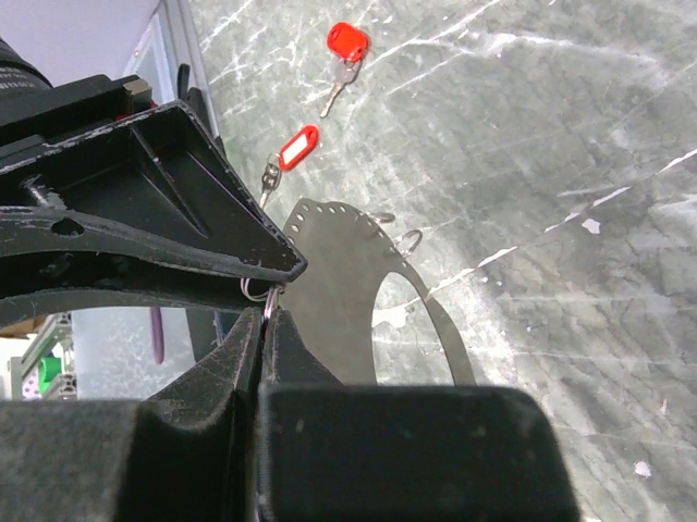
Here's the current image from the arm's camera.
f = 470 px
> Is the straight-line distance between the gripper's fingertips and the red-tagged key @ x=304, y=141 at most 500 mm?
Yes.
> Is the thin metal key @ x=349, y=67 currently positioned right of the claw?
Yes.
